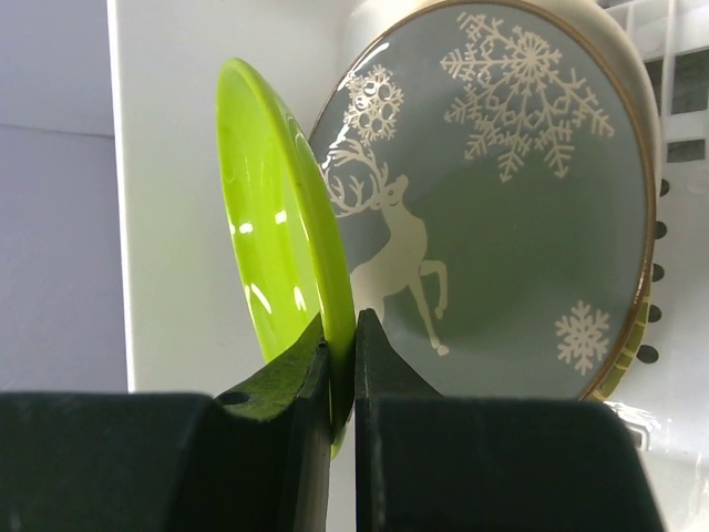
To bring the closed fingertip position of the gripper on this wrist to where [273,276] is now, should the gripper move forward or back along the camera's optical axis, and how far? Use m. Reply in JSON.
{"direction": "forward", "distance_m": 0.071}

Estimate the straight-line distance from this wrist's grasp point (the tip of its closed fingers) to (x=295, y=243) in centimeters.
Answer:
6.4

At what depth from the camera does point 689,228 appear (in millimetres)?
180

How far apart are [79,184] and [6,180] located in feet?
0.29

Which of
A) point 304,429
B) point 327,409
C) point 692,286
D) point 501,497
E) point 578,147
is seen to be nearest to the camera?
point 501,497

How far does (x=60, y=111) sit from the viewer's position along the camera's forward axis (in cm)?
57.1

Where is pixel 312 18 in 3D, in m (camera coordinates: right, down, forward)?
(-0.034, -0.165, 0.290)

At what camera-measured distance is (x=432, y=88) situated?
217mm

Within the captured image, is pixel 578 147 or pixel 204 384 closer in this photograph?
pixel 578 147

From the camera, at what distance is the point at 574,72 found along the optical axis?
0.16 metres

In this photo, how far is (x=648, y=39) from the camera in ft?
0.60

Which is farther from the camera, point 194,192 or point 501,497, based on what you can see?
point 194,192

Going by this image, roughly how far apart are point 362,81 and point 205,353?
186 millimetres

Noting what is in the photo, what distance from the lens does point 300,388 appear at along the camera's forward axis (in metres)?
0.08

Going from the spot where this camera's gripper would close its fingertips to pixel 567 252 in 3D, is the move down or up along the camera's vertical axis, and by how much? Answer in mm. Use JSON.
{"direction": "up", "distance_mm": 23}

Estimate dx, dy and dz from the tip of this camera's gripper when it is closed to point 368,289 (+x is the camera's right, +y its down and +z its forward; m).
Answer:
(0.009, -0.003, 0.108)

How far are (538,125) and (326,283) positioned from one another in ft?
0.39

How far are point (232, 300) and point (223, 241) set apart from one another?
0.125 feet

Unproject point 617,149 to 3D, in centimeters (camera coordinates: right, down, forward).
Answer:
(8.6, -3.9, 14.6)

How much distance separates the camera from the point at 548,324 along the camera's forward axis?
170 mm

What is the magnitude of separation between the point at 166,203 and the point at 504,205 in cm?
18.1

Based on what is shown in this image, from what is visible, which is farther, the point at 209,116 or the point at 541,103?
the point at 209,116

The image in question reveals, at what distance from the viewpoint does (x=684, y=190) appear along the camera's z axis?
0.592ft

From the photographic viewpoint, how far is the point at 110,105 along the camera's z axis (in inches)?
22.28

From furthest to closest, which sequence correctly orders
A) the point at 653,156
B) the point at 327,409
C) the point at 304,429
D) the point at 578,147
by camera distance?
1. the point at 578,147
2. the point at 653,156
3. the point at 327,409
4. the point at 304,429

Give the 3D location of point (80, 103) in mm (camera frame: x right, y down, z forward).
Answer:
(-358, -203, 545)

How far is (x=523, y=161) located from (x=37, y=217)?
72.0 centimetres
